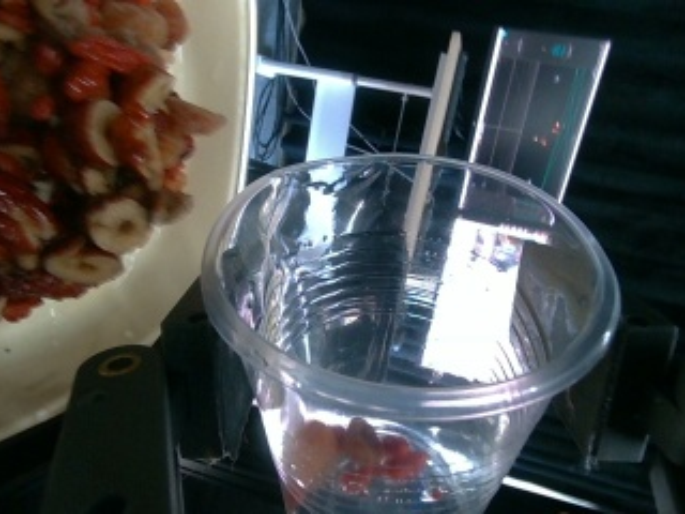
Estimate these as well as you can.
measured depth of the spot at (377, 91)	1784 millimeters
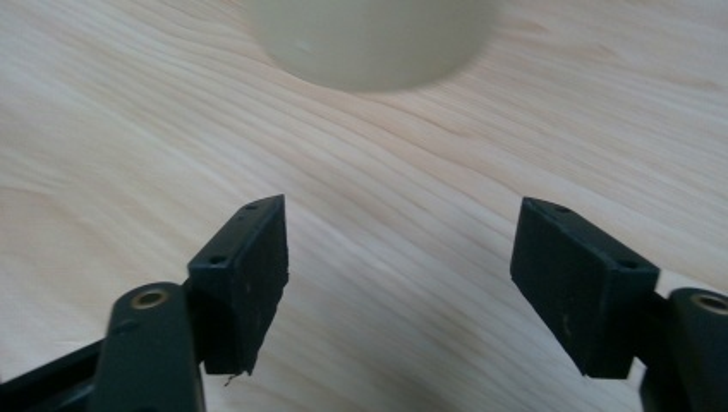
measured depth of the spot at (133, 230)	137 millimeters
